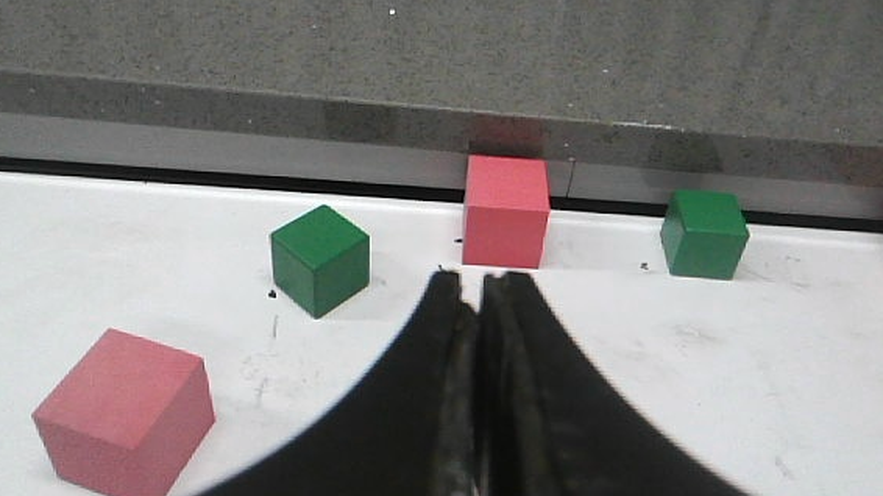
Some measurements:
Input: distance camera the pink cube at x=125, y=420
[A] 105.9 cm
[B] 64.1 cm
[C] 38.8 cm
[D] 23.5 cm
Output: C
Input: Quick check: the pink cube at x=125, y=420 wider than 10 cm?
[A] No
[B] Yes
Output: A
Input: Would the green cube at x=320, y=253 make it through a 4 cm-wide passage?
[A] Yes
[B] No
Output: B
